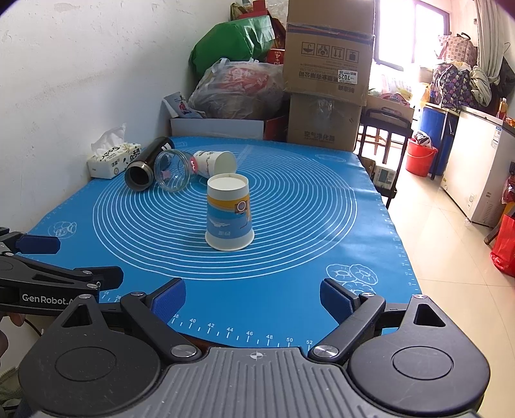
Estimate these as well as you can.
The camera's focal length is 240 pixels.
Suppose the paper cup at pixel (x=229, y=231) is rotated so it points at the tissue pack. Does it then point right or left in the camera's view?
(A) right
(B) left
(B)

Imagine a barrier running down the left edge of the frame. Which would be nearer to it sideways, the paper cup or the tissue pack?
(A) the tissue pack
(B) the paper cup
(A)

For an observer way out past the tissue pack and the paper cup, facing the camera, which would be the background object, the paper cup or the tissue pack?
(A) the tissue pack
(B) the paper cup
(B)

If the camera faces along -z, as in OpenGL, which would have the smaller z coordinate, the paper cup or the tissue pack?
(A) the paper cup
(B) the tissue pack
(B)

